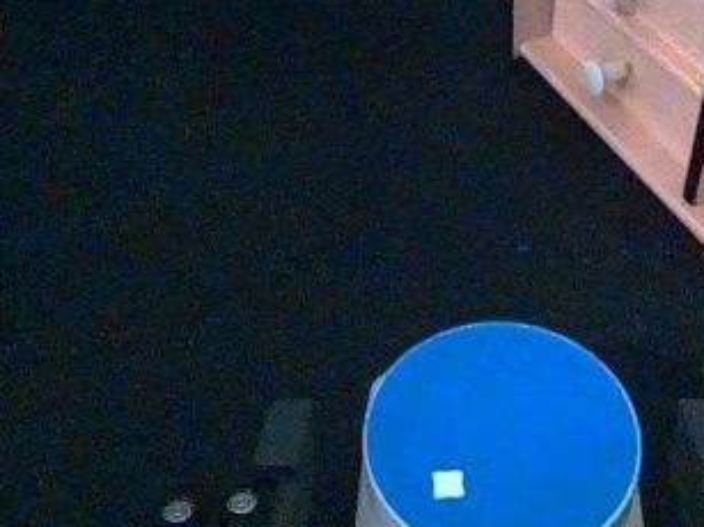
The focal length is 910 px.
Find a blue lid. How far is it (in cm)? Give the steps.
Pixel: (501, 450)
Edges: (365, 442), (640, 442)
Span in pixels = 640 - 365 = 275 px
Real span: about 5.2 cm
Distance from the camera = focal length * real span / span in pixels = 910 * 5.2 / 275 = 17.2 cm
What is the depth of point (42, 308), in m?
0.269
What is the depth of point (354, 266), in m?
0.283
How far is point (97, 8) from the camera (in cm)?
39.8
